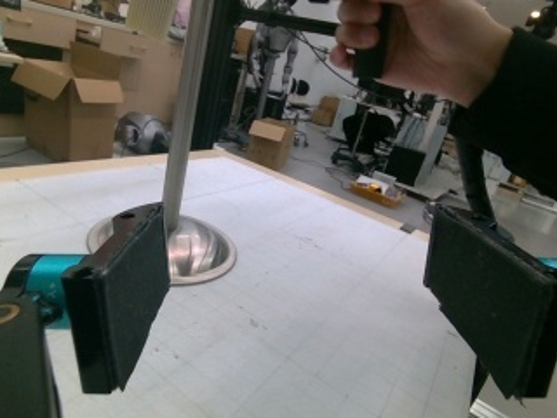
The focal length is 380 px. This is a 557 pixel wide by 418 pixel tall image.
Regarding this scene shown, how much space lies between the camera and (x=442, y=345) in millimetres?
347

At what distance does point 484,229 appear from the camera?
8.8cm

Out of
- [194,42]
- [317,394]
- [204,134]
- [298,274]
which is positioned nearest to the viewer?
[317,394]

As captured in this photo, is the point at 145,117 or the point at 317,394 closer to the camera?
the point at 317,394

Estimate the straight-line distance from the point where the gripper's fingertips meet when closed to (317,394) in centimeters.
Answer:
18.7

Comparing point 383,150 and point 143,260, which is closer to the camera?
point 143,260

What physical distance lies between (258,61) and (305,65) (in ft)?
2.240

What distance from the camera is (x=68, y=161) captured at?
208.5cm

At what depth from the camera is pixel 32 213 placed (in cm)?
37.4

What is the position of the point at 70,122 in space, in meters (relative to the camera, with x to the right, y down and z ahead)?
(-1.133, -0.470, 1.998)

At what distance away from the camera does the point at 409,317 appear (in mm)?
378

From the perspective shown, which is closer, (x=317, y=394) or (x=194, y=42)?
(x=317, y=394)

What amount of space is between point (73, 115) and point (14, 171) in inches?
70.39

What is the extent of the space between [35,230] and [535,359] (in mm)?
393

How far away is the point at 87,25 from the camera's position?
7.997ft

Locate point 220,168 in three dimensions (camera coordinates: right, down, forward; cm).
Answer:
(-10.6, -7.4, 68.0)

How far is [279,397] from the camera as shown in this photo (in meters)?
0.245

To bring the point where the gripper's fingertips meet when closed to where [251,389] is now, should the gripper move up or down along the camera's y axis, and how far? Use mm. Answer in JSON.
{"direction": "down", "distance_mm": 111}

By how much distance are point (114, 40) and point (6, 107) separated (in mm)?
816

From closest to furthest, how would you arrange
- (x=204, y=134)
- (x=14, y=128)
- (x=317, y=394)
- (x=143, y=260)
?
(x=143, y=260)
(x=317, y=394)
(x=204, y=134)
(x=14, y=128)

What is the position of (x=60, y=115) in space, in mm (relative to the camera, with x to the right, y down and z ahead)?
(-1214, -518, 2034)

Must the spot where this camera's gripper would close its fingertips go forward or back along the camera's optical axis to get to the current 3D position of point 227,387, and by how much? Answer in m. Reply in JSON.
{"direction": "forward", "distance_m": 0.128}

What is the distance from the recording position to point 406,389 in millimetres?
284

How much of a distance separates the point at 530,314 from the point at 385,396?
0.770 feet

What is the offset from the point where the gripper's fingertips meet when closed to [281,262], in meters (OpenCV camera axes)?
(-0.002, 0.051, 0.300)

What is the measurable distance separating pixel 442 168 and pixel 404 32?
4.218 m

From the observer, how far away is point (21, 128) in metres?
2.322
